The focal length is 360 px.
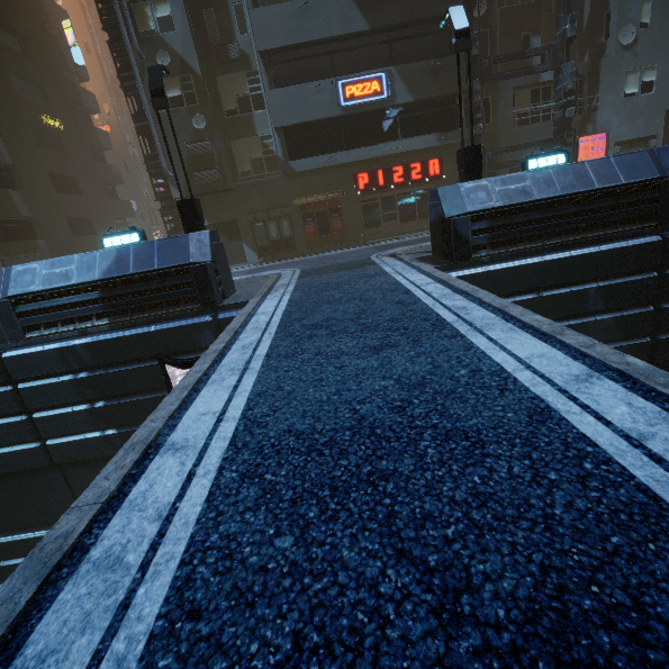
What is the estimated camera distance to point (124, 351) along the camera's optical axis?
980 cm

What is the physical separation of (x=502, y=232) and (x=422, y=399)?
7.90 metres

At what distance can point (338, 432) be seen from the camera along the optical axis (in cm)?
313

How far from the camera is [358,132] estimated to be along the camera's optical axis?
56.6 ft

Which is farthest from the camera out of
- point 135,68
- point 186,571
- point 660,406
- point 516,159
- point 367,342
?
point 516,159

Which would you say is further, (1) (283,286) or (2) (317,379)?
(1) (283,286)

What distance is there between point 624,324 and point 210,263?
11574 mm

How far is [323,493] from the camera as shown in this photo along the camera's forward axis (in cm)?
247

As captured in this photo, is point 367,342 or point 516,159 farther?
point 516,159

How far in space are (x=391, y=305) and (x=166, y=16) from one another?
63.5 ft

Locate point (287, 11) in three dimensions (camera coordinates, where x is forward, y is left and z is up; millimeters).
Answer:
(15463, 2005, 13753)

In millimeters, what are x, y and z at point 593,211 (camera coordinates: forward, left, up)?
(9708, -6974, 3297)

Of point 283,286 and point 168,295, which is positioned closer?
point 168,295

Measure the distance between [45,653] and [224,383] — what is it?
2.99 m

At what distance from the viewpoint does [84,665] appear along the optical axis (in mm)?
1678

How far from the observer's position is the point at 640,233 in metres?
9.68

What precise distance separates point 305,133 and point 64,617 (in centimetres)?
1878

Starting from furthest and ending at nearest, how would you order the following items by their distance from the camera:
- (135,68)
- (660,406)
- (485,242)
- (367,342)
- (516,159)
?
(516,159) → (135,68) → (485,242) → (367,342) → (660,406)

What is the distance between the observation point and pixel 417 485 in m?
2.38

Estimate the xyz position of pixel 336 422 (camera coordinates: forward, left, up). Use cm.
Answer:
(329, -2, -80)

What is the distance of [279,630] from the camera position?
1674 mm

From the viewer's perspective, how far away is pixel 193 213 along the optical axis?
11378 millimetres

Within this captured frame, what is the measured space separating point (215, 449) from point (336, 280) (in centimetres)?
777
